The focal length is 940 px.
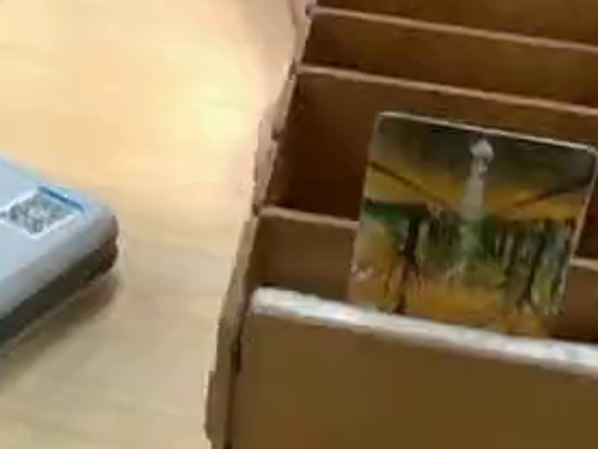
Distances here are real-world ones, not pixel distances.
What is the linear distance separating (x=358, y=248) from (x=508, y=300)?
39 millimetres

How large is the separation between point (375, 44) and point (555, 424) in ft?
0.39

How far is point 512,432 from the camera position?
0.743ft

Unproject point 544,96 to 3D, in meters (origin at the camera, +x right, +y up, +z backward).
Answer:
(0.073, 0.038, -0.277)

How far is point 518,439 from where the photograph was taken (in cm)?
22.7

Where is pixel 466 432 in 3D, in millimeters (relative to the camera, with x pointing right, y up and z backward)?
(40, -48, -229)

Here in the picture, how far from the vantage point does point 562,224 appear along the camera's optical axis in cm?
22.3

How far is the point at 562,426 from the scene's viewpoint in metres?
0.22

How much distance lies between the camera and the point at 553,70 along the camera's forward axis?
273mm

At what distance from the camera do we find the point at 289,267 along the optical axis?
0.24 meters

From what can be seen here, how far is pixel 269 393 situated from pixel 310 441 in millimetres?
17

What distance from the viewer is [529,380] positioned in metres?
0.22

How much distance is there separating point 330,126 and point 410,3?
0.06 m

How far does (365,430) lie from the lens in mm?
233

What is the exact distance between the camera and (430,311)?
24.1 cm

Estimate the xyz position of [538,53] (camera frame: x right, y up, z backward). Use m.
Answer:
(0.070, 0.050, -0.272)

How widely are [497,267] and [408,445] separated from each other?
0.156 feet
